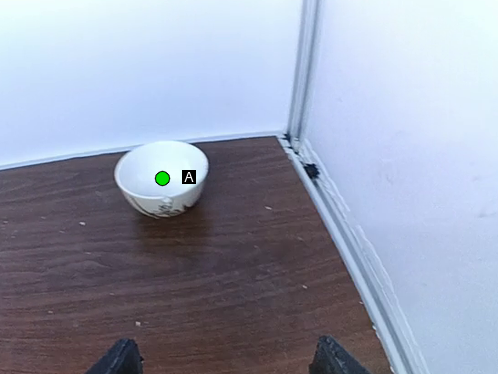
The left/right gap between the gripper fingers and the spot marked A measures 8.2 centimetres left.
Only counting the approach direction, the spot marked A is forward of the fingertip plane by 33.5 centimetres.
